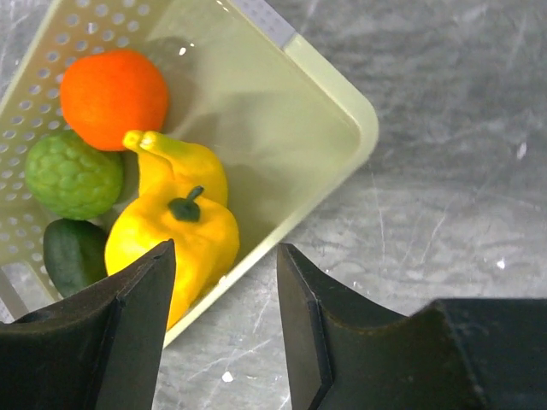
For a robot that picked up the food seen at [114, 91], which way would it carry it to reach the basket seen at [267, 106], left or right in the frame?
right
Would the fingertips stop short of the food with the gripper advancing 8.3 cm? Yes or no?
yes
